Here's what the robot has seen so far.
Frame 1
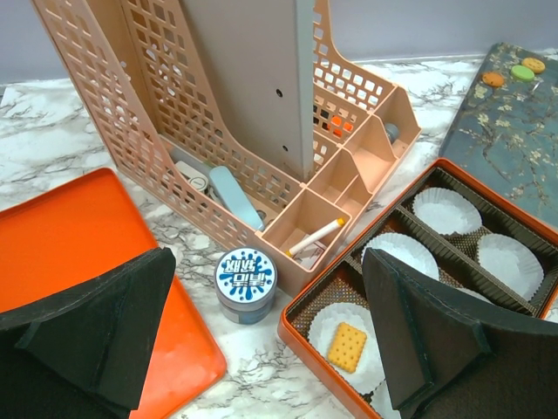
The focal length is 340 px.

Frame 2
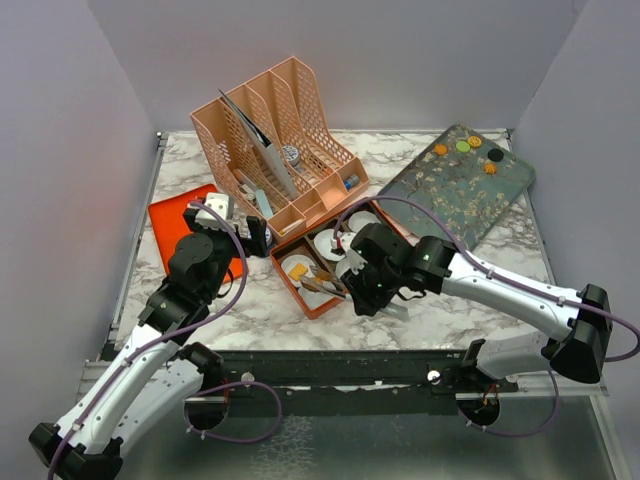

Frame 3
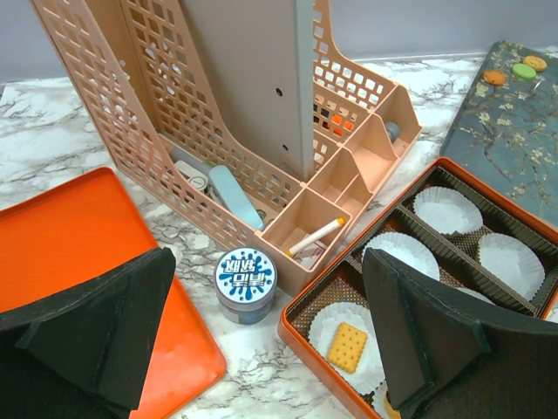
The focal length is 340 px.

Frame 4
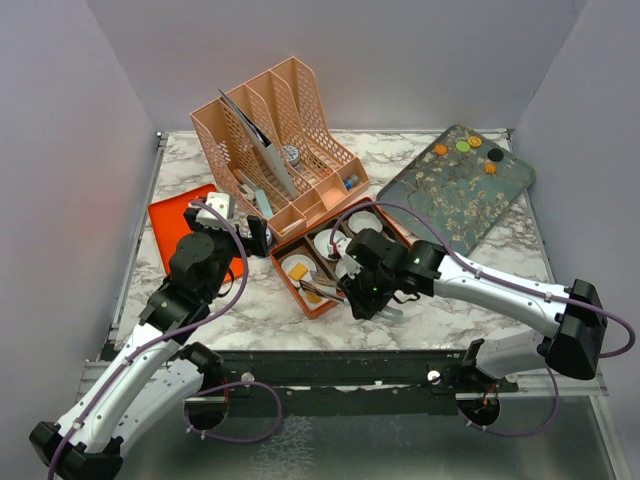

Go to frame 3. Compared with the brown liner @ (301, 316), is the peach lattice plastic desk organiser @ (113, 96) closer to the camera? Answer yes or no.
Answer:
Yes.
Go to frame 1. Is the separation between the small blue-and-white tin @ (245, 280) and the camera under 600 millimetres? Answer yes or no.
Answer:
Yes.
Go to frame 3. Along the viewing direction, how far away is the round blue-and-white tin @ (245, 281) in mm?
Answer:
338 millimetres.
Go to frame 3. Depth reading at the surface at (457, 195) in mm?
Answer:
471 millimetres.
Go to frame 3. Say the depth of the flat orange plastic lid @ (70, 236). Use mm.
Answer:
418 millimetres.
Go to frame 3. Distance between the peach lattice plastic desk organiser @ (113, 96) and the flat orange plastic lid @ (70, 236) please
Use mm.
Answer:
195 millimetres.
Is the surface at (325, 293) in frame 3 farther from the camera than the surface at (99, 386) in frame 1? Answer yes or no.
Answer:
Yes.
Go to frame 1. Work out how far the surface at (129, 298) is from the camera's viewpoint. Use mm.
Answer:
109 millimetres.
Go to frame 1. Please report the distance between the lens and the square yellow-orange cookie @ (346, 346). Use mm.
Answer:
367 millimetres.
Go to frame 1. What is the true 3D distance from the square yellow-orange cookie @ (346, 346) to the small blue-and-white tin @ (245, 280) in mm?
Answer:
134 millimetres.
